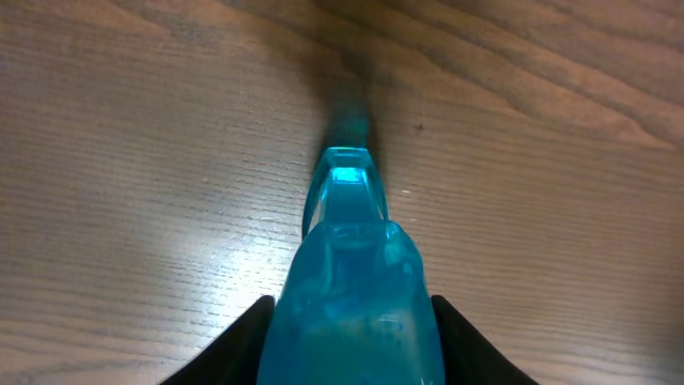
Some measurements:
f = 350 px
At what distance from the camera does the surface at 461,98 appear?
18.1 centimeters.
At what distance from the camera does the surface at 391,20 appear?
16.6 centimeters.
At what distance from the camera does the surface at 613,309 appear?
24.0 centimeters.
